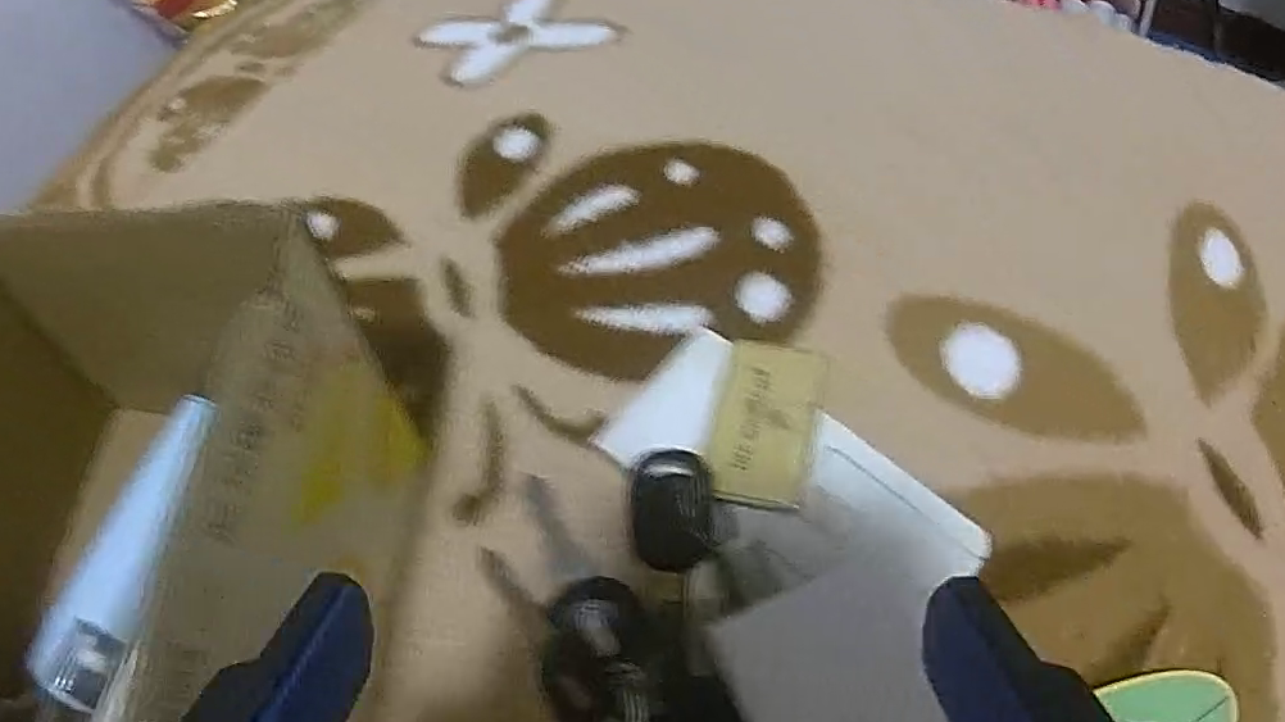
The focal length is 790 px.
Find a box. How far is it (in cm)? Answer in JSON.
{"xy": [10, 316], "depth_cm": 19.7}
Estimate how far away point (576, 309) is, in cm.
26.6
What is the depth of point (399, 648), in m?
0.210
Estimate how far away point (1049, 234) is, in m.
0.266
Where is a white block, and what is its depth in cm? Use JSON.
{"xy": [844, 700], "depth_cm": 16.2}
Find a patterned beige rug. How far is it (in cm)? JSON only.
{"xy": [1036, 162], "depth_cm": 28.9}
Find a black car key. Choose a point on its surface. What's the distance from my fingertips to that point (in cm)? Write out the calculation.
Where the fingertips would meet: at (652, 590), depth ~ 12.9 cm
Black car key: at (673, 508), depth ~ 19.7 cm
Ahead = object depth - fingertip depth = 19.7 - 12.9 = 6.8 cm
Right of the fingertips ~ 0.6 cm
Down from the fingertips ~ -0.2 cm
Distance = sqrt(ahead**2 + right**2 + down**2) = sqrt(6.8**2 + 0.6**2 + (-0.2)**2) = 6.8 cm
